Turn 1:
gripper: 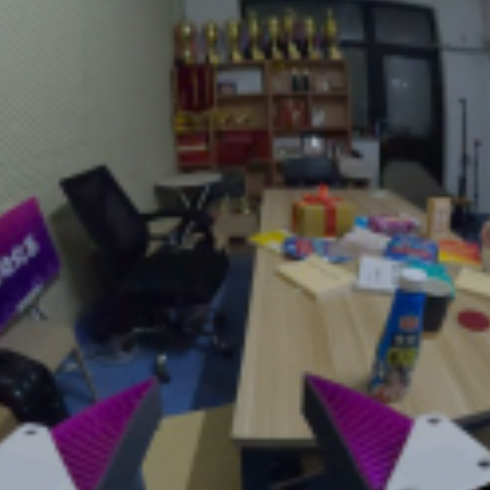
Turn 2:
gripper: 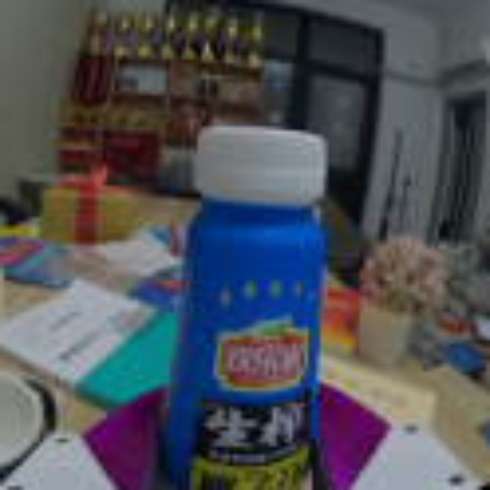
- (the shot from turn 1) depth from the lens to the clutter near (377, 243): 110.4 centimetres.
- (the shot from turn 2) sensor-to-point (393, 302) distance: 39.2 centimetres.
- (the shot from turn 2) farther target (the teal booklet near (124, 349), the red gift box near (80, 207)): The red gift box.
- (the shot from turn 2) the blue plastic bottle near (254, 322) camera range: 8.9 centimetres.
